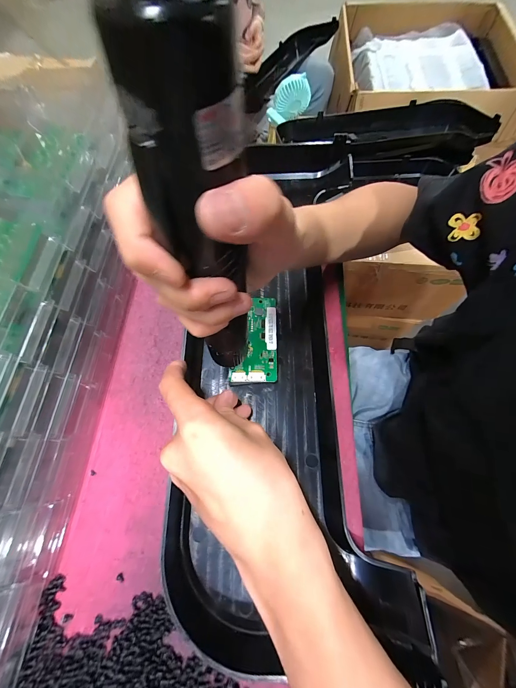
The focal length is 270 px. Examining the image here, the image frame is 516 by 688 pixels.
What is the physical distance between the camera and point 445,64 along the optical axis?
39.09 inches

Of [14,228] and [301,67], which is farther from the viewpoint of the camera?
[301,67]

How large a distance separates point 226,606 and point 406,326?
2.893 ft

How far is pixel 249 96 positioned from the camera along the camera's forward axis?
0.946 meters

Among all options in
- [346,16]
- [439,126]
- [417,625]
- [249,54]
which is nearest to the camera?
[417,625]

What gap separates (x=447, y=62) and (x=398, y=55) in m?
0.181

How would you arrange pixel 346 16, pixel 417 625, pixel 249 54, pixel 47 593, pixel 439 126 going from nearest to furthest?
pixel 417 625, pixel 47 593, pixel 439 126, pixel 249 54, pixel 346 16

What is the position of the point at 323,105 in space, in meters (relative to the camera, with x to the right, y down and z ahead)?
(0.256, -0.931, 1.050)

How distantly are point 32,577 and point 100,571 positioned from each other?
1.85 inches

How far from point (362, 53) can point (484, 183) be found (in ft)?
4.070

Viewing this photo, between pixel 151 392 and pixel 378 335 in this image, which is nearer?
pixel 151 392

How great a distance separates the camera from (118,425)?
26.6cm

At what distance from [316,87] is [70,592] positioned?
4.797ft

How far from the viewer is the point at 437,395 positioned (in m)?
0.356

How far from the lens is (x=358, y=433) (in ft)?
1.483

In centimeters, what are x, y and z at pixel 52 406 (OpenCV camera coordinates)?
(-17.3, 5.3, 22.6)

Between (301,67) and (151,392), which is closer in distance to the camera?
(151,392)

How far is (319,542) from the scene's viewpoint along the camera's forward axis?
0.147 m

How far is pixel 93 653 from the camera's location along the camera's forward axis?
0.203 m

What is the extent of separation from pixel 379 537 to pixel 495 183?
0.476m

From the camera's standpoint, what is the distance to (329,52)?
99.3cm

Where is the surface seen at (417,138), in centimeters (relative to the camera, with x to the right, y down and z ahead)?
(38.3, -49.1, 64.4)

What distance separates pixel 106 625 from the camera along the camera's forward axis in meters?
0.211
